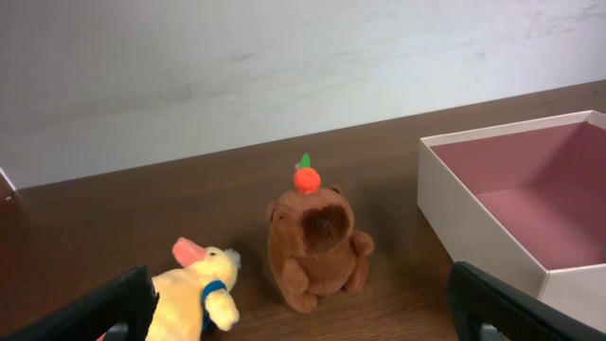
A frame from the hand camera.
1. Horizontal position check: is the box located at column 512, row 176 right or left of the yellow duck plush located at column 199, row 282 in the image?
a. left b. right
b
2. can you tell me if the box located at column 512, row 176 is down or up from the yellow duck plush located at column 199, row 282 in the picture?
a. up b. down
a
